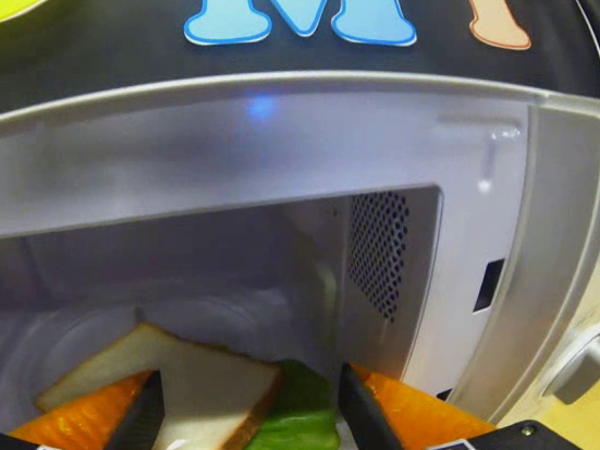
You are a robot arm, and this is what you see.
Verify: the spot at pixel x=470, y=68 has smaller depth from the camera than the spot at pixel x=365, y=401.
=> no
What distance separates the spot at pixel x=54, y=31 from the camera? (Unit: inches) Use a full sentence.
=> The distance from the camera to the spot at pixel x=54, y=31 comes out to 11.0 inches.
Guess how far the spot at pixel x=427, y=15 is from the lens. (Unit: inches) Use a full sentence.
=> The estimated depth of the spot at pixel x=427, y=15 from the camera is 16.9 inches.
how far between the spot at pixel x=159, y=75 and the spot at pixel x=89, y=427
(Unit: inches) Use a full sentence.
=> The vector from the spot at pixel x=159, y=75 to the spot at pixel x=89, y=427 has a length of 15.5 inches.
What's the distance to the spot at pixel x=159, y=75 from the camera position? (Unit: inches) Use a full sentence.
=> The spot at pixel x=159, y=75 is at a depth of 13.6 inches.
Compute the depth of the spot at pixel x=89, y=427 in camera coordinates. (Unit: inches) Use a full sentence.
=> From the lens, the spot at pixel x=89, y=427 is about 3.1 inches away.
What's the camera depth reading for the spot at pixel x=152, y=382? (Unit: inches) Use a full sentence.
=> The camera sees the spot at pixel x=152, y=382 at a depth of 4.9 inches.
